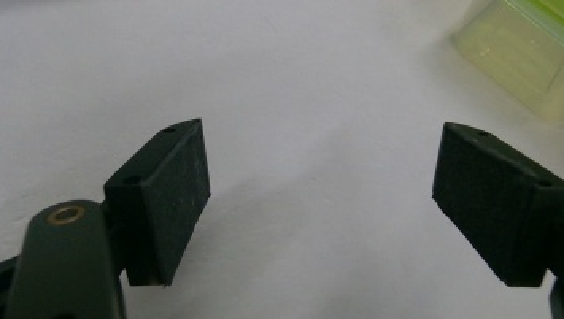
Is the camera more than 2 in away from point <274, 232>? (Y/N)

Y

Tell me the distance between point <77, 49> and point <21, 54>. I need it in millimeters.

approx. 19 mm

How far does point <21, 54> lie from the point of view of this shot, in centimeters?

approx. 13.6 cm

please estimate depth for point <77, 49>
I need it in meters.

approx. 0.144 m

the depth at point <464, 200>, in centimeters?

approx. 9.3 cm

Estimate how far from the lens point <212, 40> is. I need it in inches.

approx. 6.5 in

